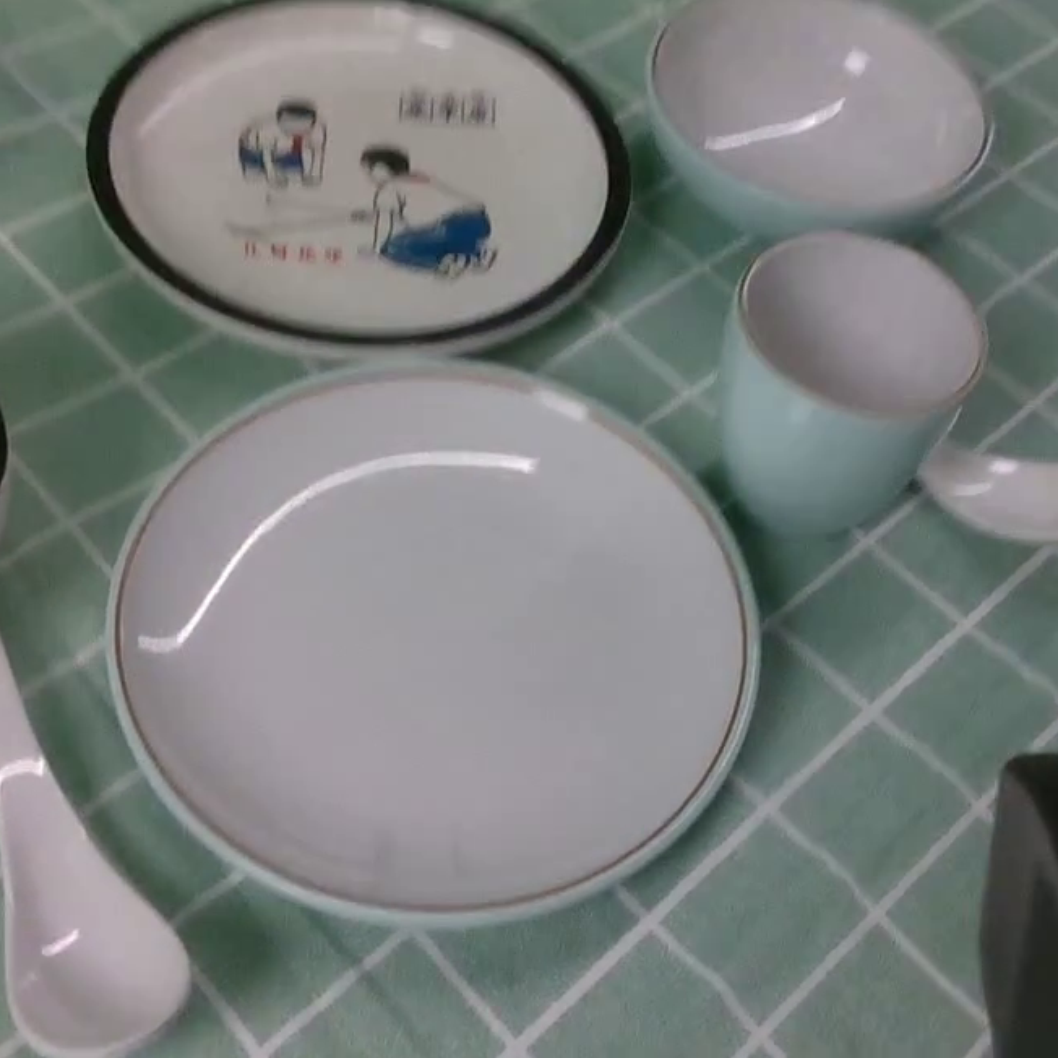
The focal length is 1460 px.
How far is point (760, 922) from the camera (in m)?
0.386
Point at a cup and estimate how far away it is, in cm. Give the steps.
Pixel: (854, 349)
Opposite edges: (751, 515), (907, 249)
Size in the image = sqrt((907 - 751)^2 + (515 - 249)^2) = 308 px
Actual size ≈ 9.3 cm
Distance = focal length * actual size / size in the image = 1460 * 9.3 / 308 = 44.1 cm
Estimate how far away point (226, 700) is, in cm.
39.4
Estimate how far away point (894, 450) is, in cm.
41.3
